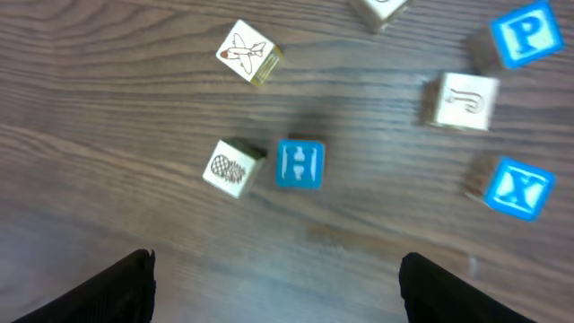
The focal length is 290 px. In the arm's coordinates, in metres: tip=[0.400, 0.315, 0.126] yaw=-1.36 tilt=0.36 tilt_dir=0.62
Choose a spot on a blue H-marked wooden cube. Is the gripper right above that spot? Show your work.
Blue H-marked wooden cube: at (300, 165)
Going straight down, the gripper lands at: (310, 189)
Error right in the image: about -0.005 m
Error up in the image: about 0.021 m
Image right, in the arm's axes = (cos(yaw), sin(yaw)) = (cos(-1.36), sin(-1.36)) = (0.209, -0.978)
Image up, in the arm's axes = (-sin(yaw), cos(yaw)) = (0.978, 0.209)
Move = error right * image right + error up * image up = -0.005 * (0.209, -0.978) + 0.021 * (0.978, 0.209) = (0.019, 0.009) m
Target = tip + move = (0.400, 0.315) + (0.019, 0.009) = (0.419, 0.324) m
Length of the move = sqrt(0.019^2 + 0.009^2) = 0.021 m
Lined up (within 0.02 m)? 0.021 >= 0.02, so no
